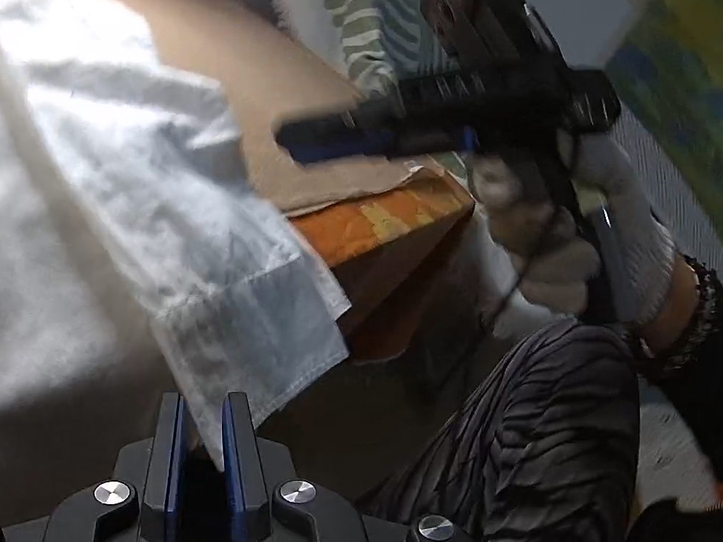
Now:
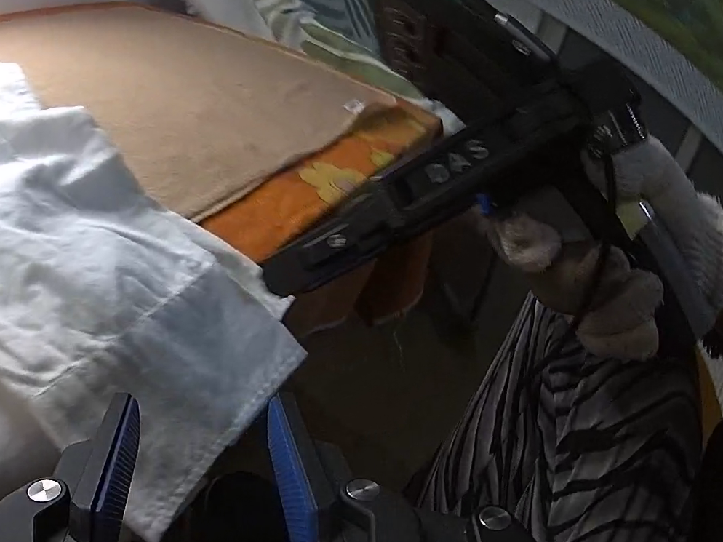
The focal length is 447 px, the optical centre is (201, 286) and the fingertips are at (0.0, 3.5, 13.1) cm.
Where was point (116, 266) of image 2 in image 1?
[230, 230]
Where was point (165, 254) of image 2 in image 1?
[263, 235]
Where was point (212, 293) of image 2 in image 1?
[292, 281]
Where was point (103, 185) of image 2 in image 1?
[222, 159]
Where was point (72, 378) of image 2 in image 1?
[186, 310]
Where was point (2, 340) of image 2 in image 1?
[133, 256]
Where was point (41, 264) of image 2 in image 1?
[170, 205]
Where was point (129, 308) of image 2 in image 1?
[234, 268]
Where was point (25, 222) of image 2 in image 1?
[158, 165]
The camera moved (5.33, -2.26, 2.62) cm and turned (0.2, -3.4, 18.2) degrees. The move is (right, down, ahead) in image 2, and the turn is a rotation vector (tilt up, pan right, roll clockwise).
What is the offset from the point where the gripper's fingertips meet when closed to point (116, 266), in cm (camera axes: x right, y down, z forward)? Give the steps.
In image 1: (230, 230)
Lens distortion: small
Without the rotation = (230, 230) rotated by (-0.2, 3.4, -18.2) degrees = (237, 221)
Shift in x = 237 - 116 = 121 px
Pixels from centre = 237 - 201 = 36 px
Depth = (focal length * move right - pixels from centre * move ahead) / shift = (447 * 5.33 - 36 * 2.62) / 121 = (2382.51 - 94.32) / 121 = 2288.19 / 121 = 18.9 cm
Right of the camera = (x - centre x) * depth / focal length = (116 - 201) * 18.9 / 447 = -3.6 cm
Down from the camera = (y - centre y) * depth / focal length = (266 - 286) * 18.9 / 447 = -0.8 cm
From the fingertips = (right, down, depth) - fingertips = (-3.6, -0.8, 18.9) - (0.0, 3.5, 13.1) = (-3.6, -4.3, 5.8) cm
If I closed now, would that point be between the fingertips? no
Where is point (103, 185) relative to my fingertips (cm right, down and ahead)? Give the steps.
In image 1: (222, 159)
Lens distortion: small
Without the rotation = (222, 159) rotated by (-0.2, 3.4, -18.2) degrees = (208, 156)
Shift in x = 208 - 103 = 105 px
Pixels from centre = 208 - 201 = 7 px
Depth = (focal length * move right - pixels from centre * move ahead) / shift = (447 * 5.33 - 7 * 2.62) / 105 = (2382.51 - 18.34) / 105 = 2364.17 / 105 = 22.5 cm
Right of the camera ~ -5.1 cm
Down from the camera ~ -5.3 cm
From the fingertips = (right, down, depth) - fingertips = (-5.1, -5.3, 22.5) - (0.0, 3.5, 13.1) = (-5.1, -8.8, 9.4) cm
If I closed now, would that point be between the fingertips? no
